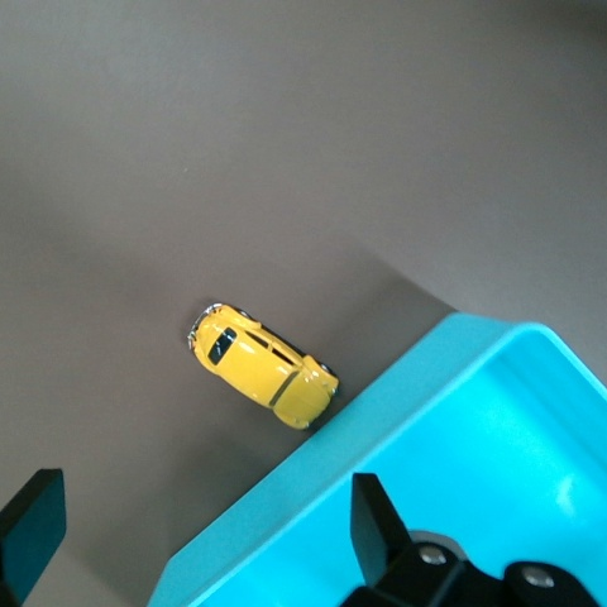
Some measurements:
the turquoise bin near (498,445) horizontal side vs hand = right
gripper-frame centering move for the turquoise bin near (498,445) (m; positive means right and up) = (0.20, -0.07)
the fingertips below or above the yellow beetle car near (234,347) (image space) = below
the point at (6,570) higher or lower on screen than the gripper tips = lower
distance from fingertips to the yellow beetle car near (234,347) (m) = 0.17
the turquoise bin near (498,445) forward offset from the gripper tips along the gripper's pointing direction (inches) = 7
